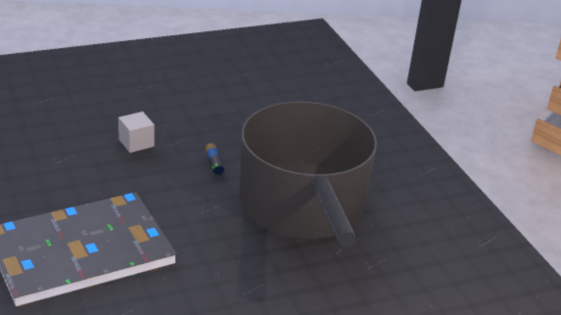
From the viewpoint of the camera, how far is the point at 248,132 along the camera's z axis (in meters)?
1.456

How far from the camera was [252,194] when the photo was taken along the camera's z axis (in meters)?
1.405

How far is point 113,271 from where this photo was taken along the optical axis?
4.207 ft

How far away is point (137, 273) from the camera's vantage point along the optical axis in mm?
1307

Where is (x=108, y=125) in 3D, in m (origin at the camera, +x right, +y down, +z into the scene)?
(-0.291, -0.054, 1.610)

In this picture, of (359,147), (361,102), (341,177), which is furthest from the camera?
(361,102)

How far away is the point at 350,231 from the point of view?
46.93 inches

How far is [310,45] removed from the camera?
1906mm

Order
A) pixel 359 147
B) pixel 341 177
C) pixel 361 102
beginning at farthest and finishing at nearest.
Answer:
pixel 361 102 > pixel 359 147 > pixel 341 177

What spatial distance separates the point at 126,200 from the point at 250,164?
0.195m

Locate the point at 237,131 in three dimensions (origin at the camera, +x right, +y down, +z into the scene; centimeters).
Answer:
(-7.3, -4.4, 162.6)

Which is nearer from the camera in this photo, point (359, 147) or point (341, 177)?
point (341, 177)

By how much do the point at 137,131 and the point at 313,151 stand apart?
0.936 ft

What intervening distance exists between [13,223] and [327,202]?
0.452 meters

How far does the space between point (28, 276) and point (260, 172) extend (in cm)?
35.3

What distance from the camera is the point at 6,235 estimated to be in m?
1.326

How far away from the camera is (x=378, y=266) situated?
136.3 centimetres

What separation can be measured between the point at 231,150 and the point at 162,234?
26.8 centimetres

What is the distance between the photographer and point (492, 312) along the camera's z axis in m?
1.303

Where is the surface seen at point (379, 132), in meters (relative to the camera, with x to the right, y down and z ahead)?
(0.170, -0.043, 1.659)

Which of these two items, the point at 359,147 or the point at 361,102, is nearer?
the point at 359,147

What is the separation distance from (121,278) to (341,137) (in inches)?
16.77
